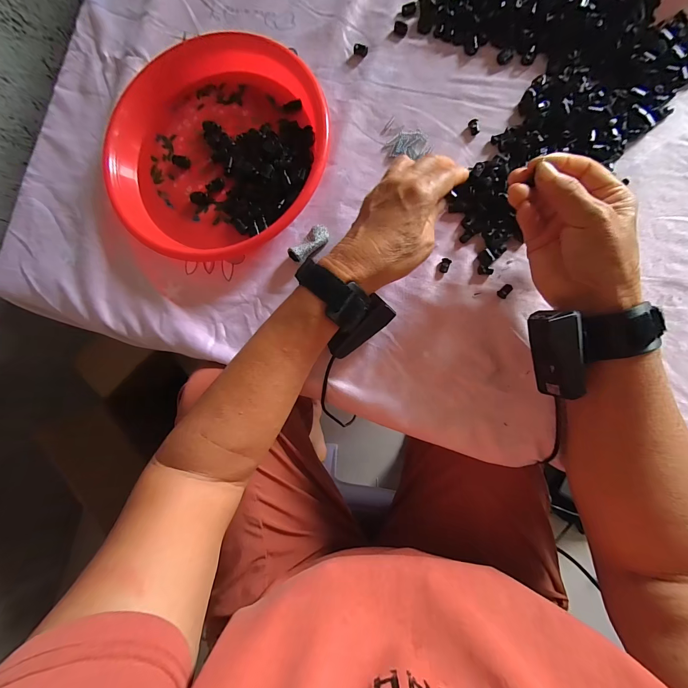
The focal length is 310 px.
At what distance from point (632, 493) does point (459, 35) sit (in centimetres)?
46.3

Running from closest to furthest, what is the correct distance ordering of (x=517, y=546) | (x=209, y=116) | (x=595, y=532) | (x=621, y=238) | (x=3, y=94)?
(x=621, y=238) < (x=595, y=532) < (x=517, y=546) < (x=209, y=116) < (x=3, y=94)

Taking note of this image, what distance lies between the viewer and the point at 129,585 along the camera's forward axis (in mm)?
175

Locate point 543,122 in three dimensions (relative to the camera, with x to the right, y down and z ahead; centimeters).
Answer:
(19.6, -21.8, 30.9)

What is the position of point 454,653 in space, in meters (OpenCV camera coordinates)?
(0.073, 0.203, 0.207)

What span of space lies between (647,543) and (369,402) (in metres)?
0.23

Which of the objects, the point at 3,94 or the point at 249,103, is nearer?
the point at 249,103

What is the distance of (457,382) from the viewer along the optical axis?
31.1cm

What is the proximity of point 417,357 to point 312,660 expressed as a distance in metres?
0.24

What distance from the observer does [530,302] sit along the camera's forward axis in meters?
0.31

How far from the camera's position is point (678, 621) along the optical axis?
0.672 feet

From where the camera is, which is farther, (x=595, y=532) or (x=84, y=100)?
(x=84, y=100)

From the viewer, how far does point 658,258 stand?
29.7 centimetres

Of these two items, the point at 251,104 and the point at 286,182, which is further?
the point at 251,104

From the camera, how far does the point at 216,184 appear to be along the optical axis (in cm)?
35.8

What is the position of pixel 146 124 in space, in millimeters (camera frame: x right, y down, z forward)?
(-231, -258, 368)

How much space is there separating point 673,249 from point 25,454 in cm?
106.5

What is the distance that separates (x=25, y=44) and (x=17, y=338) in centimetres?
49.9

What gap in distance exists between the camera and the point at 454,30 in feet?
1.10

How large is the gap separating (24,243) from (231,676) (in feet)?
1.63

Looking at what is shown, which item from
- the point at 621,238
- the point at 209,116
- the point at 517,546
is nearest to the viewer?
the point at 621,238

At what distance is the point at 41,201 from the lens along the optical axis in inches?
15.48

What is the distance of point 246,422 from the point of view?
0.25 metres
